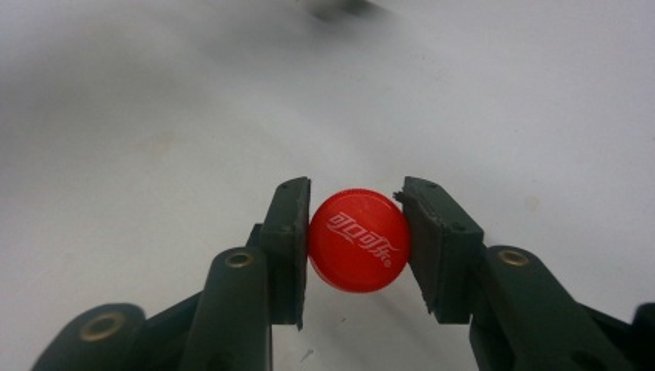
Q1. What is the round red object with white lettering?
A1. It looks like a bottle cap.

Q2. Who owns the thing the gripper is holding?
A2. Can't tell from the photo.

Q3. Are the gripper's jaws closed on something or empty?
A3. Closed on something.

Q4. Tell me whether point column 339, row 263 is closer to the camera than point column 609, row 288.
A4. Yes

